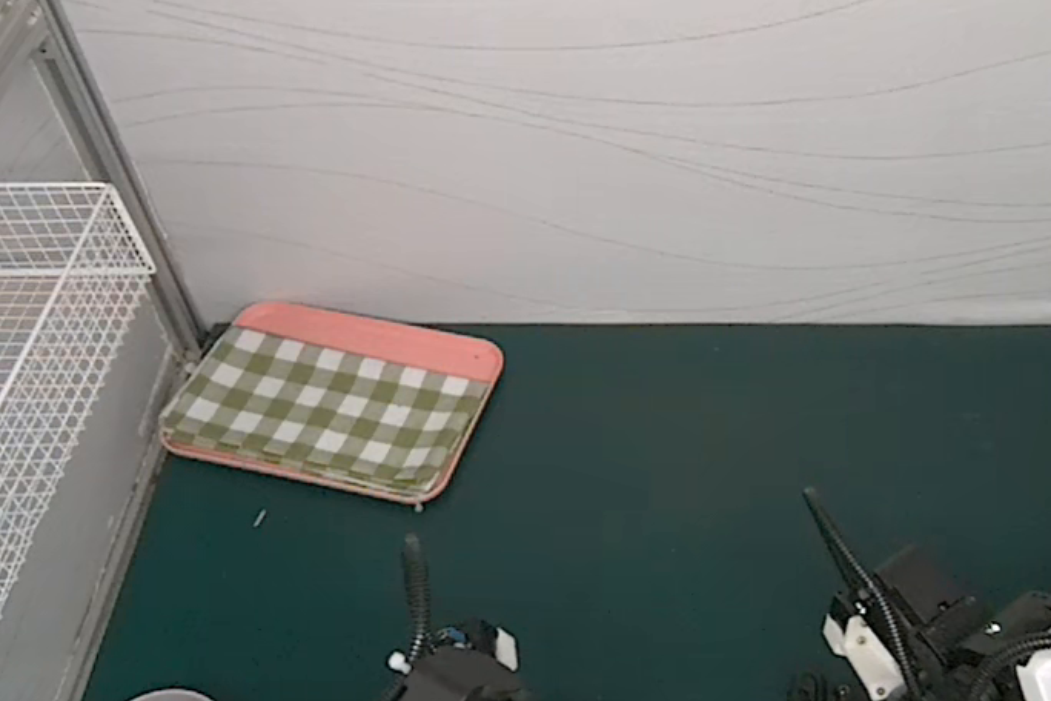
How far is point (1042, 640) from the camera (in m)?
0.657
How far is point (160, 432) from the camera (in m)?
1.130
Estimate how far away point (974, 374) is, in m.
1.218
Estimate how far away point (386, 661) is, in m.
0.660
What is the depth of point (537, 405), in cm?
118.0
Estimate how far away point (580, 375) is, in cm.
120.6
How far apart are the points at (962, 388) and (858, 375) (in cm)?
11.2
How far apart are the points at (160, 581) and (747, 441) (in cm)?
57.4
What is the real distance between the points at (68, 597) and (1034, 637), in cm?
87.0
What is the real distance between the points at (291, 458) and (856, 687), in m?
0.611
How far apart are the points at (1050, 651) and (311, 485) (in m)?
0.735
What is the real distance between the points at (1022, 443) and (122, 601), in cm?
87.5
